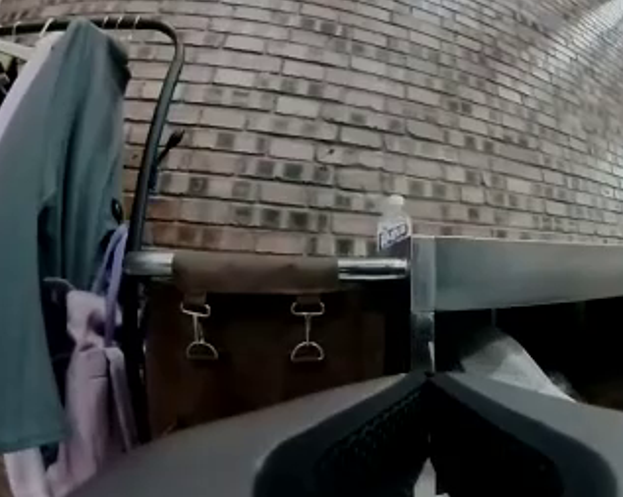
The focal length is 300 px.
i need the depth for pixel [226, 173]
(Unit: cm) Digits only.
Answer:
74.9
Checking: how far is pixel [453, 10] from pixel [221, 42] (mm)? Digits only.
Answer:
833
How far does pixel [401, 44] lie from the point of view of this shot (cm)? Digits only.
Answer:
81.1
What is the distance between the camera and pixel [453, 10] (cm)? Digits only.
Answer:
84.0
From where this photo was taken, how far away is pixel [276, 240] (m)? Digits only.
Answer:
0.740
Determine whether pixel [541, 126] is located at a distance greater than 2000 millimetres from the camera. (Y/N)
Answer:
N.
